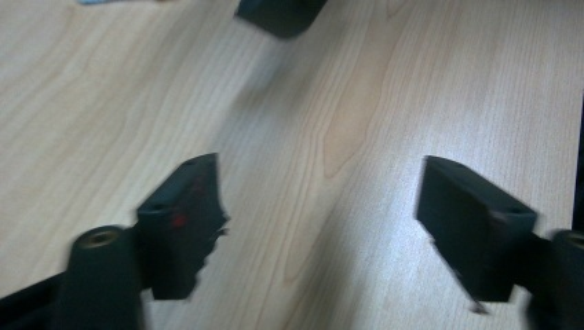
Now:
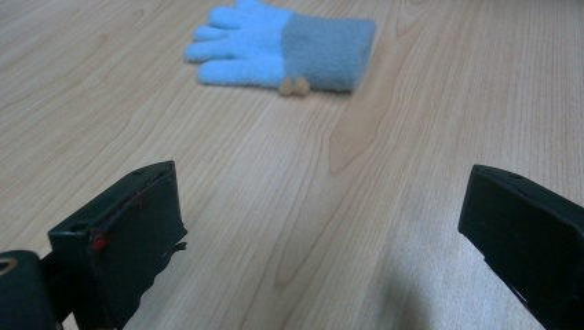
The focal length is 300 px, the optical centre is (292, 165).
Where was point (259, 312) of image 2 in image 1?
[273, 303]
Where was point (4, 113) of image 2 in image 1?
out of view
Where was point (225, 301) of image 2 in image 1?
[244, 296]
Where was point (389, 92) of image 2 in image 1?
[378, 87]
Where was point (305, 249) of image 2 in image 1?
[306, 249]
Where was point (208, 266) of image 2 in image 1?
[226, 267]
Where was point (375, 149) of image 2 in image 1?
[365, 150]
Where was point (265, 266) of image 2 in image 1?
[274, 265]
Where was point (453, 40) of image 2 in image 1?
[442, 23]
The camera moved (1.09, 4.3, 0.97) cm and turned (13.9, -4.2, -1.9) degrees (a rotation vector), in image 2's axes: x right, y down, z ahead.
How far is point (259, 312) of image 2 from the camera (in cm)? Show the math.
In image 1: (273, 303)
Lens distortion: small
With the camera's turn undone = (273, 303) rotated by (-13.9, 4.2, 1.9) degrees = (287, 403)
Parallax in y = 403 - 312 = 91 px
Pixels from centre = 403 - 165 = 238 px
Depth = (focal length * move down - pixels from centre * move ahead) / parallax = (300 * 4.3 - 238 * 0.97) / 91 = (1290 - 230.86) / 91 = 1059.14 / 91 = 11.6 cm
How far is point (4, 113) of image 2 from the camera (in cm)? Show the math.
In image 1: out of view, so can't triangulate
Estimated depth: about 19.8 cm
